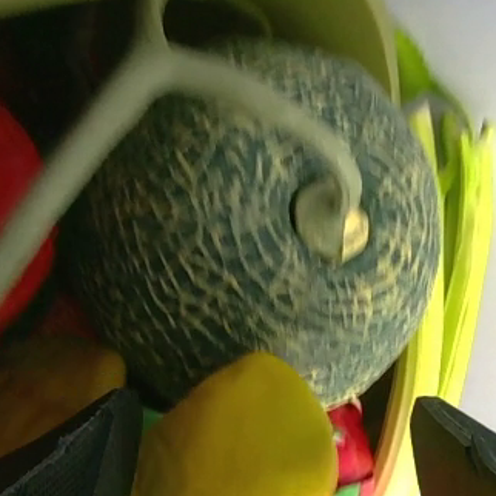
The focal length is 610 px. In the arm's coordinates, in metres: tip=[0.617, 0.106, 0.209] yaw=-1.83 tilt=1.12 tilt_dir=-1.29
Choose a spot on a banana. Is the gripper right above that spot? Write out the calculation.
Banana: pixel (217, 479)
Going straight down, the gripper lands at: (192, 379)
Gap right in the picture: about -0.025 m, after correcting for the viewing angle (in raw pixels, the point is right of the landing spot)
Gap up in the picture: about -0.006 m
Picture right, in the arm's axes = (cos(yaw), sin(yaw)) = (cos(-1.83), sin(-1.83)) = (-0.256, -0.967)
Picture up, in the arm's axes = (-sin(yaw), cos(yaw)) = (0.967, -0.256)
Move = gap right * picture right + gap up * picture up = -0.025 * (-0.256, -0.967) + (-0.006) * (0.967, -0.256) = (0.001, 0.026) m
Goal = tip + move = (0.617, 0.106) + (0.001, 0.026) = (0.618, 0.132) m
Distance to move = sqrt(0.001^2 + 0.026^2) = 0.026 m
Lined up (within 0.02 m)? 0.026 >= 0.02, so no
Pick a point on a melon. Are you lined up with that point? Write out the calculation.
Melon: pixel (241, 217)
Going straight down, the gripper lands at: (192, 379)
Gap right in the picture: about 0.006 m
Gap up in the picture: about 0.043 m
Picture right, in the arm's axes = (cos(yaw), sin(yaw)) = (cos(-1.83), sin(-1.83)) = (-0.256, -0.967)
Picture up, in the arm's axes = (-sin(yaw), cos(yaw)) = (0.967, -0.256)
Move = gap right * picture right + gap up * picture up = 0.006 * (-0.256, -0.967) + 0.043 * (0.967, -0.256) = (0.040, -0.017) m
Goal = tip + move = (0.617, 0.106) + (0.040, -0.017) = (0.657, 0.089) m
Distance to move = sqrt(0.040^2 + (-0.017)^2) = 0.043 m
Lined up (within 0.02 m)? 0.043 >= 0.02, so no
